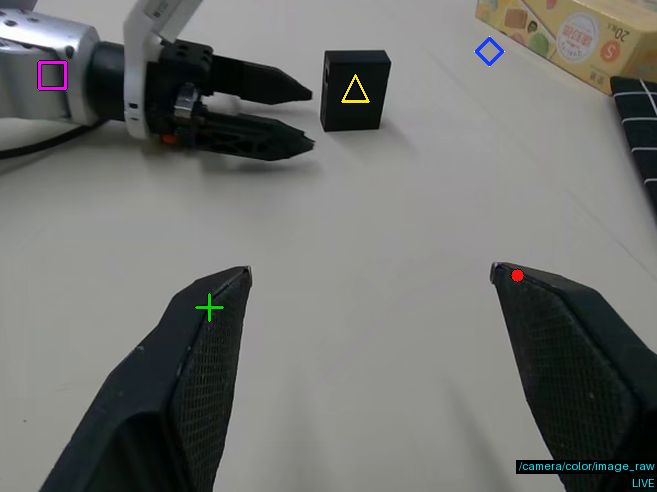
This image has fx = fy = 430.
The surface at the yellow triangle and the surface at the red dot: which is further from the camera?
The surface at the yellow triangle is the farther one.
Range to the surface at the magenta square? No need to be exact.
It's roughly 24cm from the lens.
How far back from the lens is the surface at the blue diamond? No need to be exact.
Around 46cm.
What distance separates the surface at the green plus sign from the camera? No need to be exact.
Maybe 8cm.
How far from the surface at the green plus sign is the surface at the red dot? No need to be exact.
Somewhere around 6cm.
